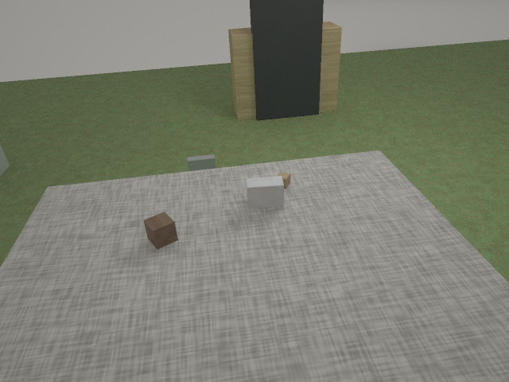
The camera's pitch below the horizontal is 32 degrees.
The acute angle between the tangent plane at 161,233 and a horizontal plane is 90 degrees.
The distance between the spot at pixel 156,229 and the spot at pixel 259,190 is 21.0 cm.
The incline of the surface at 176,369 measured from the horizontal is 0 degrees.
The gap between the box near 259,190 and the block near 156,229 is 15.4 cm.
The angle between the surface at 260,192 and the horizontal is 90 degrees.
